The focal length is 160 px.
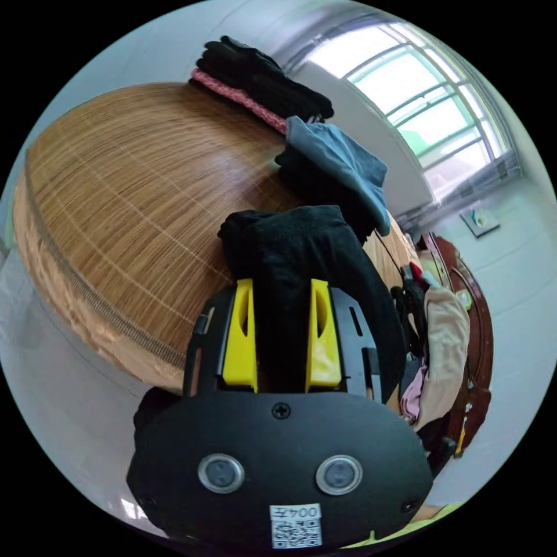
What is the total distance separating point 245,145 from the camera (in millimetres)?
331

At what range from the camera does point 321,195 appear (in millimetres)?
349

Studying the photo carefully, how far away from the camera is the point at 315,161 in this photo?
0.281m

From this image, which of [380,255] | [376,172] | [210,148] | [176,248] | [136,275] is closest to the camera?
[136,275]

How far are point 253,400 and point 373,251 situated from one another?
680 millimetres

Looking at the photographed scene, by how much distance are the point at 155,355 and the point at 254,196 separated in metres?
0.298

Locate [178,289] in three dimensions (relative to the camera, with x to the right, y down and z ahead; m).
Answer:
(-0.112, 0.007, 0.161)

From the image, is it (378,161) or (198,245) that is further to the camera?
(378,161)

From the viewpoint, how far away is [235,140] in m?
0.316

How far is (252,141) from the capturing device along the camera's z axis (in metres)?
0.359

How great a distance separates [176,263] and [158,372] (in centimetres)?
12.2

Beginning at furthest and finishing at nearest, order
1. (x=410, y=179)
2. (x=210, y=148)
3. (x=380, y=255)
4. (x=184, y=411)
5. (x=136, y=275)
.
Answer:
1. (x=410, y=179)
2. (x=380, y=255)
3. (x=210, y=148)
4. (x=136, y=275)
5. (x=184, y=411)

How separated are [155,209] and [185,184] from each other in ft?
0.226

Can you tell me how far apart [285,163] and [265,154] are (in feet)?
0.378

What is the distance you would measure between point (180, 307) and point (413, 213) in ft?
9.681

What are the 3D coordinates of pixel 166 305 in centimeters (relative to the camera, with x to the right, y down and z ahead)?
(-12.0, 2.3, 14.8)

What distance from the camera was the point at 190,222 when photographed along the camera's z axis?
192 mm

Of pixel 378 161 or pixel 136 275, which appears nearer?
pixel 136 275

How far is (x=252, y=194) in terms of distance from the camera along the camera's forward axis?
283 millimetres

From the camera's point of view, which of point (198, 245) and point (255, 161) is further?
point (255, 161)

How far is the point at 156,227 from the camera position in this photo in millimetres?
161

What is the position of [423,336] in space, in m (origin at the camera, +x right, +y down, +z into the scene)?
(0.720, 0.266, 0.607)

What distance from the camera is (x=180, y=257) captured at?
17.2 cm
